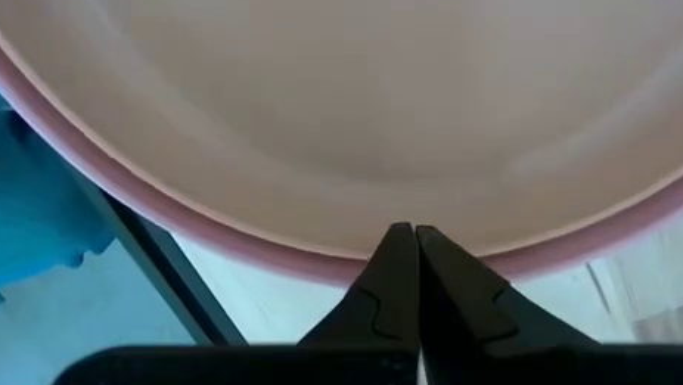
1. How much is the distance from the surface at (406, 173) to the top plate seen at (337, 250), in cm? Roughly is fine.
approx. 3 centimetres
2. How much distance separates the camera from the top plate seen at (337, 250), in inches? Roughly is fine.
approx. 5 inches
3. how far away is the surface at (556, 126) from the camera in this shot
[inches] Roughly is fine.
approx. 5 inches
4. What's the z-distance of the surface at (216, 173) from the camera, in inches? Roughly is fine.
approx. 6 inches
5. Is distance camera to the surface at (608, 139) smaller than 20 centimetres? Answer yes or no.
yes
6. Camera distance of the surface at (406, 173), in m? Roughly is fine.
approx. 0.15 metres
